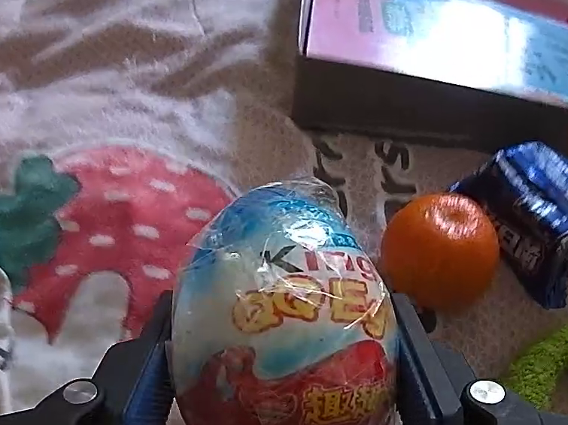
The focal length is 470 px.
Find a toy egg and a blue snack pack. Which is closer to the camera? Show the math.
Toy egg: at (281, 313), depth ≈ 8.2 cm
Blue snack pack: at (545, 208), depth ≈ 15.0 cm
Compare the depths: 8.2 < 15.0
Closer: toy egg
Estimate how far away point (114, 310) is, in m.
0.139
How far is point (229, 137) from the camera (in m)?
0.199
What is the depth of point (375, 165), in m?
0.193
